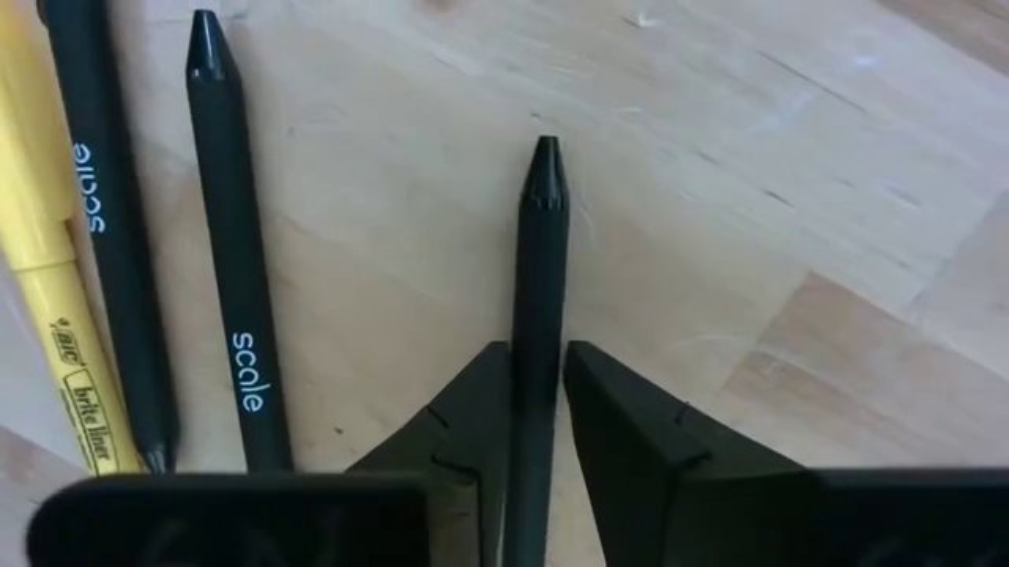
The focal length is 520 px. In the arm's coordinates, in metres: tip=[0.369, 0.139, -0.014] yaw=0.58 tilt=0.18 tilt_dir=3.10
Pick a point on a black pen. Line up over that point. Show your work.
Black pen: at (538, 300)
Spot straight below the gripper: (548, 369)
Offset right in the image ≈ -0.002 m
Offset up in the image ≈ 0.016 m
Image right, in the arm's axes = (cos(yaw), sin(yaw)) = (cos(0.58), sin(0.58)) = (0.836, 0.548)
Image up, in the arm's axes = (-sin(yaw), cos(yaw)) = (-0.548, 0.836)
Move = offset right * image right + offset up * image up = -0.002 * (0.836, 0.548) + 0.016 * (-0.548, 0.836) = (-0.010, 0.012) m
New position = tip + move = (0.369, 0.139) + (-0.010, 0.012) = (0.359, 0.151) m
Distance to move = sqrt((-0.010)^2 + 0.012^2) = 0.016 m
Lined up before the move (within 0.02 m)? 0.016 < 0.02, so yes
